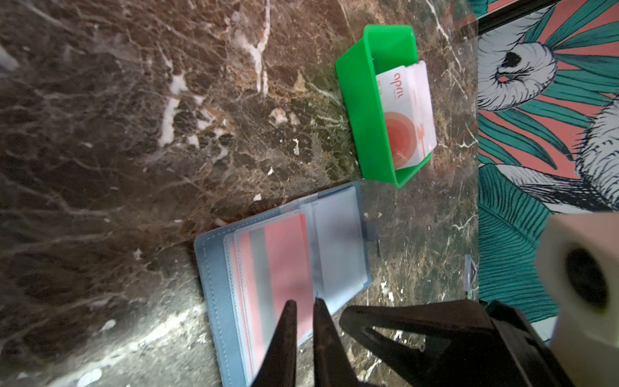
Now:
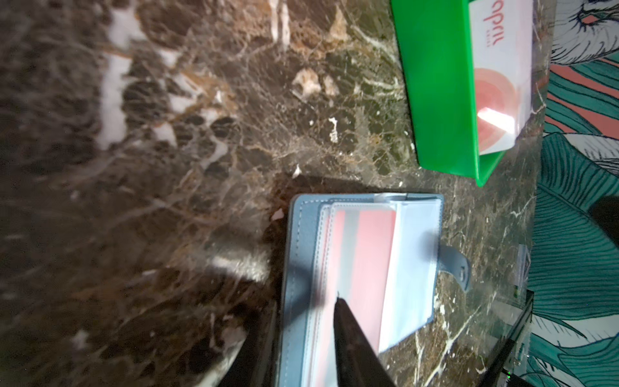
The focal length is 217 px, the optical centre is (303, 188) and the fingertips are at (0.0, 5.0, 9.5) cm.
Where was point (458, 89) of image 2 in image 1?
[376, 124]
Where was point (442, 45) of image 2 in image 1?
[365, 97]
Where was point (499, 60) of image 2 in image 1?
[402, 107]
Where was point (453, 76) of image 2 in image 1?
[373, 116]
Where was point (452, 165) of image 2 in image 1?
[382, 176]
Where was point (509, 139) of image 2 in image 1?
[416, 159]
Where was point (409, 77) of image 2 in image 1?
[350, 115]
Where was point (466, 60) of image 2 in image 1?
[378, 106]
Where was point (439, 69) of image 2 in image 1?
[365, 111]
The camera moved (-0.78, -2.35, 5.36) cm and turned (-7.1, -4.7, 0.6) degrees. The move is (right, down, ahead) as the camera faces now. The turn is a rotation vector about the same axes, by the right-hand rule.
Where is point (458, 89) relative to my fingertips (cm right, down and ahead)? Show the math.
Match in image 1: (376, 124)
Lens distortion: small
Corrected for the turn = (376, 124) rotated by (7.1, 4.7, -0.6) degrees = (400, 90)
Parallax in x = 400 - 458 = -58 px
Pixels from centre = 400 - 303 = 97 px
Depth = (focal length * move right - pixels from centre * move ahead) / parallax = (217 * (-0.78) - 97 * 5.36) / (-58) = (-169.26 - 519.92) / (-58) = -689.18 / (-58) = 11.9 cm
Right of the camera ≈ 8.5 cm
Down from the camera ≈ -5.1 cm
From the fingertips = (right, down, depth) - fingertips = (8.5, -5.1, 11.9) - (0.0, 5.0, 9.5) = (8.5, -10.1, 2.4) cm
Is that point where the fingertips would close? no
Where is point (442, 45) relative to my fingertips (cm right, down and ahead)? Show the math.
Match in image 1: (365, 97)
Lens distortion: small
Corrected for the turn = (365, 97) rotated by (7.1, 4.7, -0.6) degrees = (388, 59)
Parallax in x = 388 - 442 = -54 px
Pixels from centre = 388 - 303 = 85 px
Depth = (focal length * move right - pixels from centre * move ahead) / parallax = (217 * (-0.78) - 85 * 5.36) / (-54) = (-169.26 - 455.6) / (-54) = -624.86 / (-54) = 11.6 cm
Right of the camera ≈ 7.5 cm
Down from the camera ≈ -7.2 cm
From the fingertips = (right, down, depth) - fingertips = (7.5, -7.2, 11.6) - (0.0, 5.0, 9.5) = (7.5, -12.2, 2.1) cm
Is that point where the fingertips would close? no
